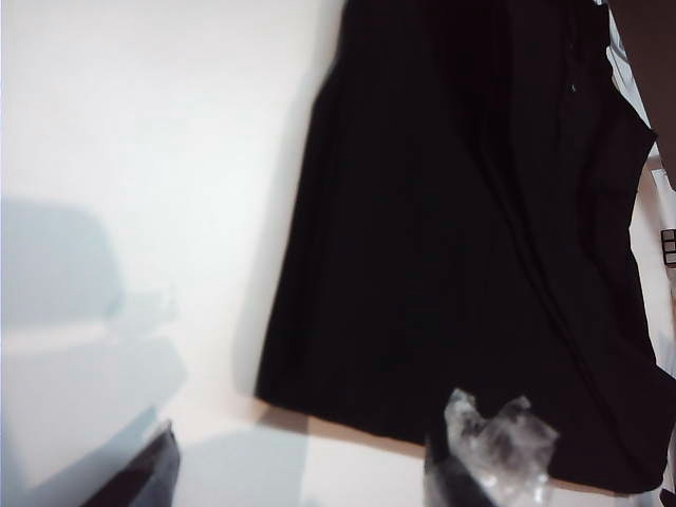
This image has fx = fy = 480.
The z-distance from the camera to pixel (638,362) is 44.7cm.
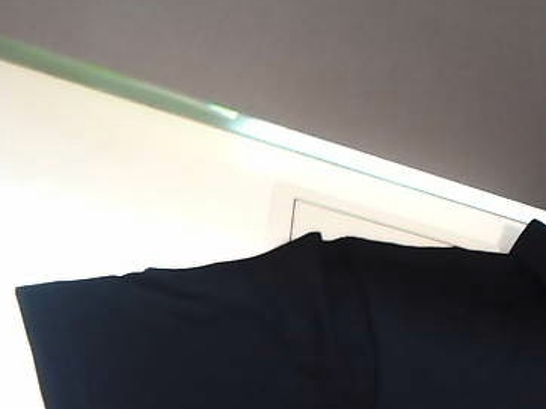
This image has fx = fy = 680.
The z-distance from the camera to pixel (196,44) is 45.0cm.
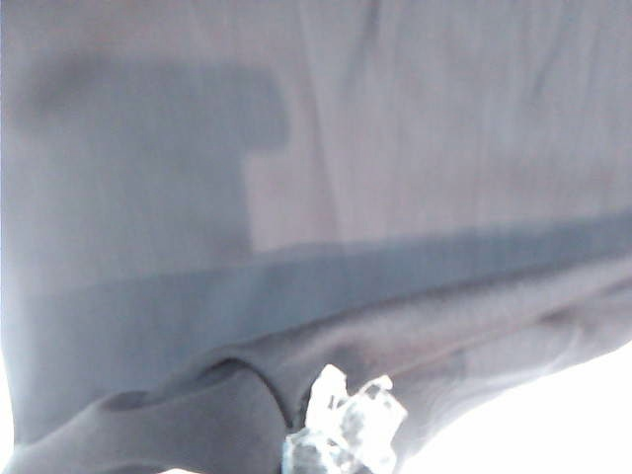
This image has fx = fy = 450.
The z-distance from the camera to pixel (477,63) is 21.8cm.
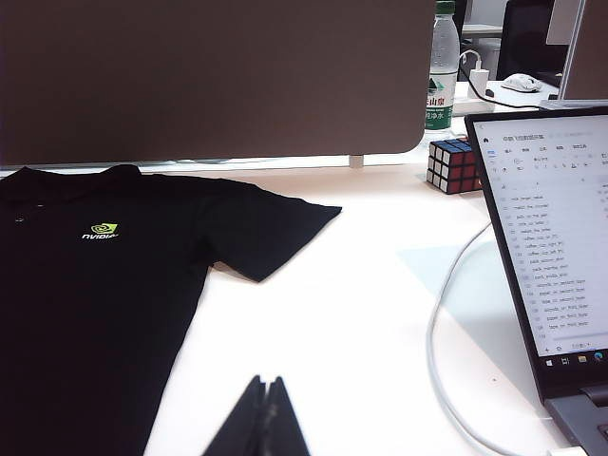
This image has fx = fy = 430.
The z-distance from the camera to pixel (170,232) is 49.2cm.
